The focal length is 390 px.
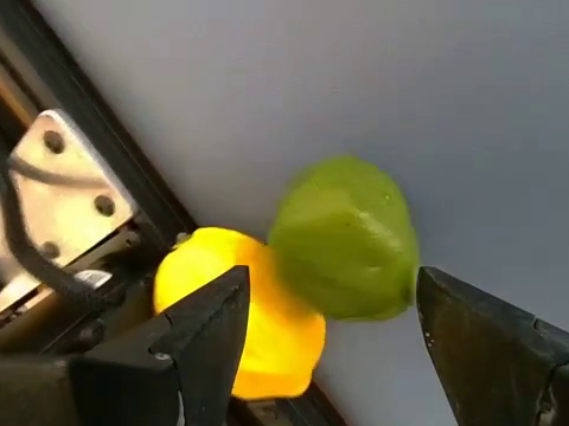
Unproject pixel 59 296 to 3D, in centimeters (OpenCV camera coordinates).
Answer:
(-8.4, 3.1, 14.3)

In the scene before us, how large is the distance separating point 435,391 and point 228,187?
0.123 meters

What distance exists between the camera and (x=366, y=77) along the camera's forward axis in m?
0.113

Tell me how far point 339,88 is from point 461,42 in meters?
0.035

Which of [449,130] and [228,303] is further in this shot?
[449,130]

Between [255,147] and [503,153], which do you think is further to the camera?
[255,147]

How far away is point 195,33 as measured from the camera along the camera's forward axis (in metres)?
0.126

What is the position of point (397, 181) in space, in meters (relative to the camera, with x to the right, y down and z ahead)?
(0.037, -0.010, 0.125)

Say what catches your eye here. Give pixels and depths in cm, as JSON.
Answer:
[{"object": "yellow lemon", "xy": [285, 340], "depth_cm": 12.5}, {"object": "green lime", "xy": [345, 240], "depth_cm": 10.2}]

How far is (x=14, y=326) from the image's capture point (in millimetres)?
133

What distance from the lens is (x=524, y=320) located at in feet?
0.234

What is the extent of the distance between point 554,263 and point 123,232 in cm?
15.3

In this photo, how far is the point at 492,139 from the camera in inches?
4.27

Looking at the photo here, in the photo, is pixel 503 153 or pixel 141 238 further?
pixel 141 238

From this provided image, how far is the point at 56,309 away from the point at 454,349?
0.432 feet

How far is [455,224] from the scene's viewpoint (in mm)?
124

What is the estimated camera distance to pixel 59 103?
0.464ft

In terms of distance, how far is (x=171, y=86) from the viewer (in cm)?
13.9
